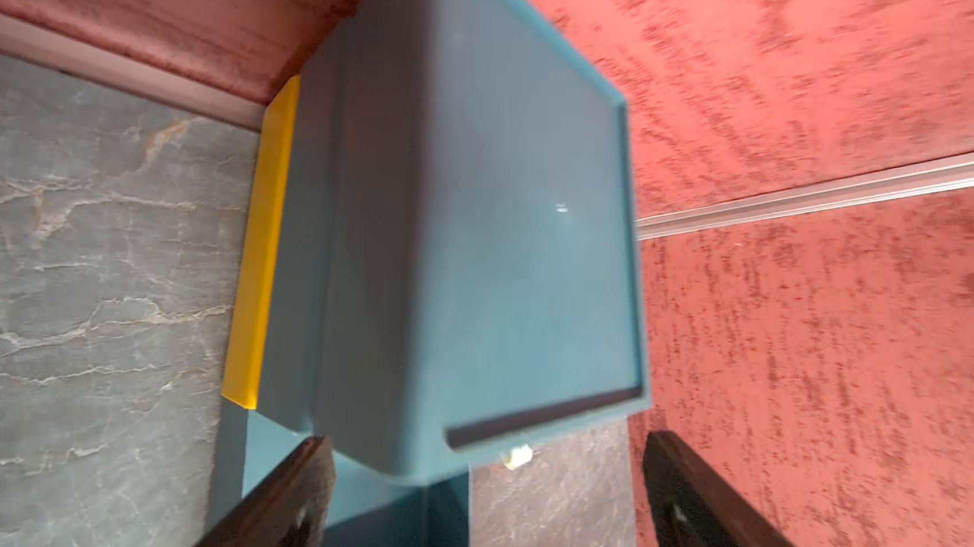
Horizontal alignment with the yellow strip near x=275, y=144 requires moving which way, left or right?
=> left
If we only count the gripper's forward direction, how far is the yellow strip near x=275, y=144 from the fingertips? (Unit: centimetres)
=> 20.0
